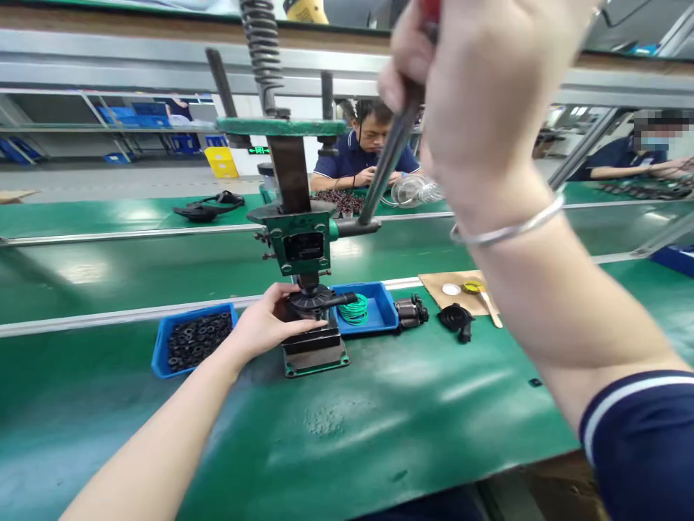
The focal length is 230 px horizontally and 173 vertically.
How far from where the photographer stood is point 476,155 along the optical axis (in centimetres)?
10.7

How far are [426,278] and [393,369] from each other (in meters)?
0.31

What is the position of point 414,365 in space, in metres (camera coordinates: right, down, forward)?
(0.120, 0.249, 0.397)

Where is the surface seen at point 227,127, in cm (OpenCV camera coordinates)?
(-7.1, -10.4, 13.8)

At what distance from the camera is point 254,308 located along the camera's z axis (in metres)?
0.28

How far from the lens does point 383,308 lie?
479 millimetres

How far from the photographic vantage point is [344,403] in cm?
34.6

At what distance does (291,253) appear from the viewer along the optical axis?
221 mm

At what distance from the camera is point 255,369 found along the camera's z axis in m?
0.39

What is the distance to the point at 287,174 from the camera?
165 millimetres

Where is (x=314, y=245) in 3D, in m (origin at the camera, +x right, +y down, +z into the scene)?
(-0.031, -0.020, 0.222)

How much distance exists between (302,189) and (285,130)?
4.9cm

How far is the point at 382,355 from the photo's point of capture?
0.42 metres

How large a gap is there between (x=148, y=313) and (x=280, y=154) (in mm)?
557

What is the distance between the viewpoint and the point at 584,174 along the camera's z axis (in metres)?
1.87
